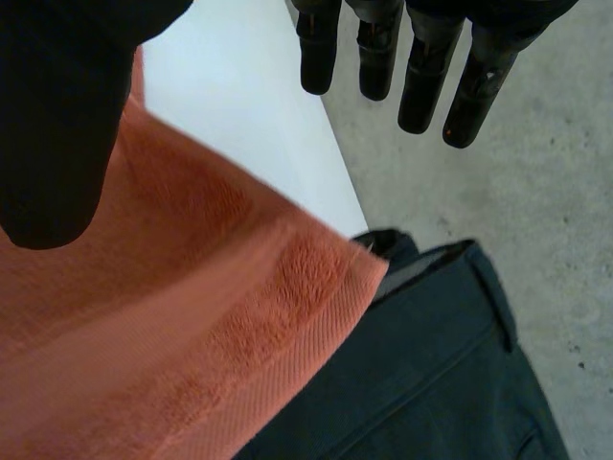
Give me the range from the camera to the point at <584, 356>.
Roughly 483 mm.
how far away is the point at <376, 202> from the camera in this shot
Roughly 574 mm.
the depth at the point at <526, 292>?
Roughly 502 mm.
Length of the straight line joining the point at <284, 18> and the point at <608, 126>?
Roughly 448 mm.
